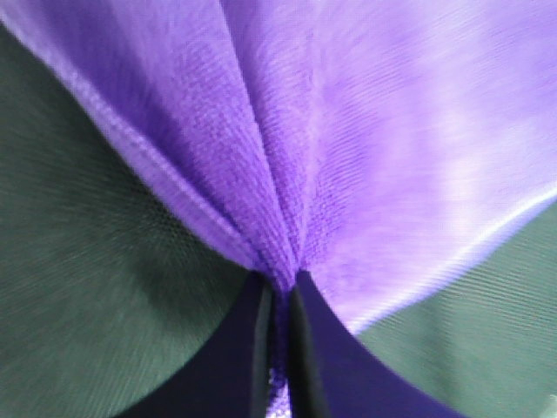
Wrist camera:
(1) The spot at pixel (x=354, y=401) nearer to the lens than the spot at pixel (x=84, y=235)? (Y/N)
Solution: Y.
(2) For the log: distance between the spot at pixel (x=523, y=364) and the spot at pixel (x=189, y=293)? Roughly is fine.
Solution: 7 inches.
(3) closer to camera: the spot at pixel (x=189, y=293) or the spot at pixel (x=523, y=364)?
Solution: The spot at pixel (x=189, y=293).
